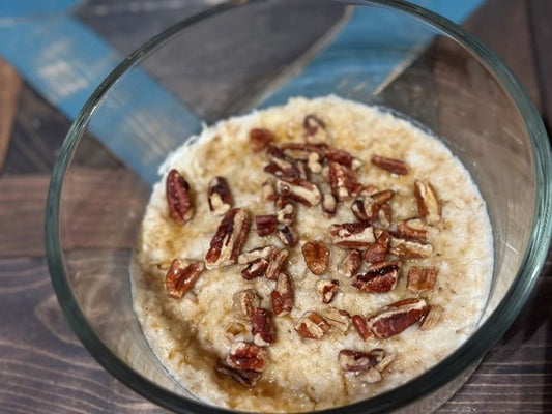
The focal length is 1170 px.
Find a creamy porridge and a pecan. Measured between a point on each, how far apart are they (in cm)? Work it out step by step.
Creamy porridge: at (309, 258), depth ≈ 36.0 cm
Pecan: at (397, 317), depth ≈ 34.4 cm
Difference across the image ≈ 3.0 cm
Depth difference = 36.0 − 34.4 = 1.6 cm
Straight-line distance = √(difference across the image² + depth difference²) = √(3.0² + 1.6²) = 3.4 cm
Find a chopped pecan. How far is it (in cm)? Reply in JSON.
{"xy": [228, 239], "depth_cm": 36.7}
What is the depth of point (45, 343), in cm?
38.8
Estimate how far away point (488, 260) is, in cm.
36.3
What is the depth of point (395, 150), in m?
0.392
